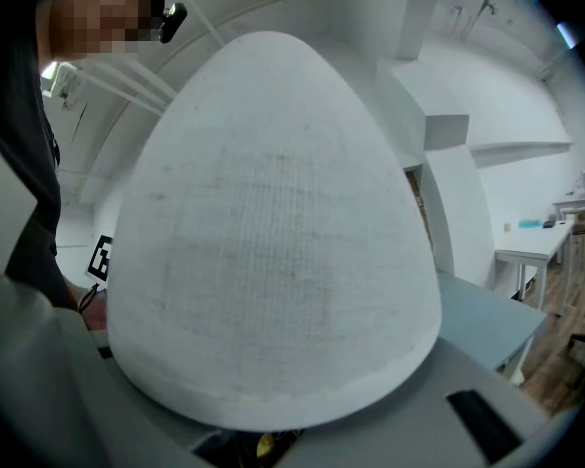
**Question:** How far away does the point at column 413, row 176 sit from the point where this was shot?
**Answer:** 849mm

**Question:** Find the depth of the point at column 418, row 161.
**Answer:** 728mm

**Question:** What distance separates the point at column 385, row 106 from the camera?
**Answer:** 759mm

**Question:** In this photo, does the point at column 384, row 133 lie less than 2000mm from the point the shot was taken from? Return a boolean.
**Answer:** True

